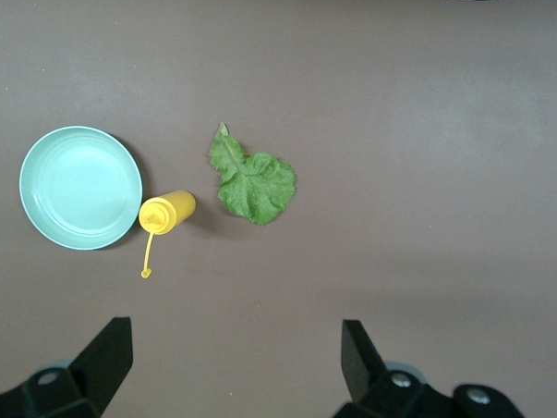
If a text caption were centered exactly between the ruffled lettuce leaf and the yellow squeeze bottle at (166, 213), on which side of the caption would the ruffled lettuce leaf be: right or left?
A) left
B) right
B)
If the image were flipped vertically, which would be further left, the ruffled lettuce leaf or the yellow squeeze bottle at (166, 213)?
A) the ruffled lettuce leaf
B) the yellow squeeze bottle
B)
